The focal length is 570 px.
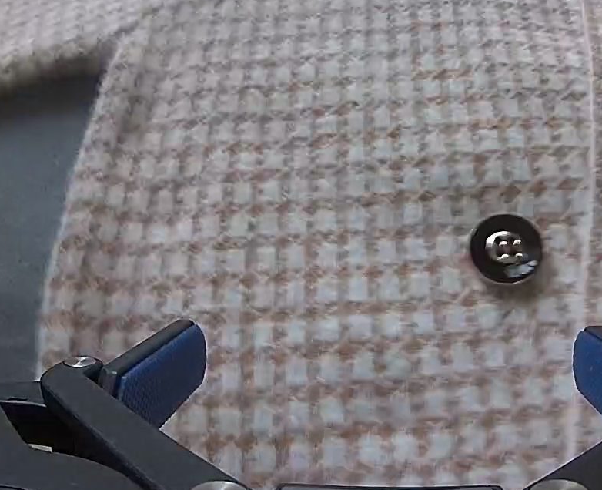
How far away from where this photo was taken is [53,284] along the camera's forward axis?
20.2cm

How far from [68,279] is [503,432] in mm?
158

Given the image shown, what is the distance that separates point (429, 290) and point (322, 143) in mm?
71

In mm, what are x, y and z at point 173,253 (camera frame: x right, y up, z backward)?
(-47, -4, -208)

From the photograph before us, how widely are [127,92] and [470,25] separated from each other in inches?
6.13

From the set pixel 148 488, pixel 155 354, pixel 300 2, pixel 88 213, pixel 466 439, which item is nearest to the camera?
pixel 148 488

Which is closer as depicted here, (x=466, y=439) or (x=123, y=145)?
(x=466, y=439)

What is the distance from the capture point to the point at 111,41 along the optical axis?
0.259 m

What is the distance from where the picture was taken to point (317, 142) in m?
0.223

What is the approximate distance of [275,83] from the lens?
0.781 ft

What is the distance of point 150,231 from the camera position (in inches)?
8.40

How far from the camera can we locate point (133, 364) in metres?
0.112

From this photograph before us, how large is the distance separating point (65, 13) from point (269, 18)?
0.391ft

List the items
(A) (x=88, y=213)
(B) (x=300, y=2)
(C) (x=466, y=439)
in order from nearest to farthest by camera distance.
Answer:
(C) (x=466, y=439), (A) (x=88, y=213), (B) (x=300, y=2)

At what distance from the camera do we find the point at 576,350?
0.129 m

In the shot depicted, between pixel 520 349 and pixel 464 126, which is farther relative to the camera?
pixel 464 126

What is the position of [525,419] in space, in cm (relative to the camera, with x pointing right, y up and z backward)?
(6.8, -5.6, -16.5)

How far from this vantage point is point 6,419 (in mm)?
78

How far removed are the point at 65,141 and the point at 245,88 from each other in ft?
0.297

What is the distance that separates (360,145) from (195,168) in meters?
0.065

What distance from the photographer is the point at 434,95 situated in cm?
22.4

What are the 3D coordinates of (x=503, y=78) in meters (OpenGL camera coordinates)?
(0.083, 0.068, -0.221)

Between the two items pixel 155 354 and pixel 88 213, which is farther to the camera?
pixel 88 213
